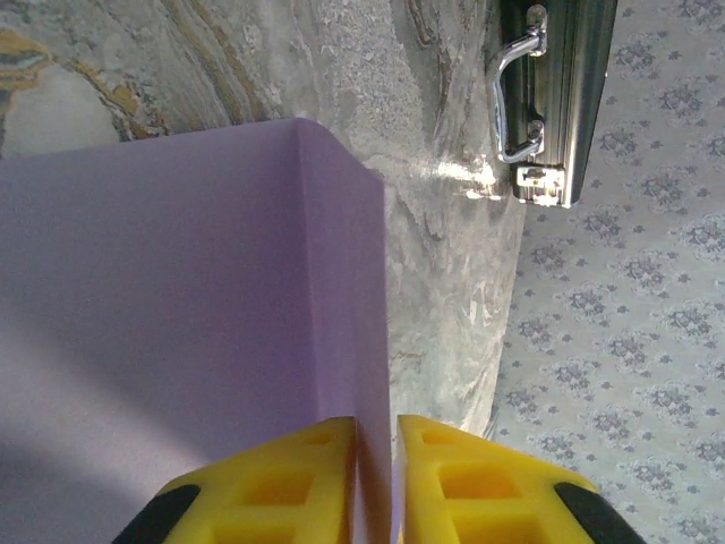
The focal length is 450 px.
Please report how much more distance separates the camera from the spot at (471, 172) than from the spot at (186, 139). (in mm)
Answer: 221
How far is the spot at (569, 336) from where the picture was taken, in mm?
Answer: 660
Work out how far the spot at (131, 205) is from the camera's viewpoint. (in mm)
Answer: 88
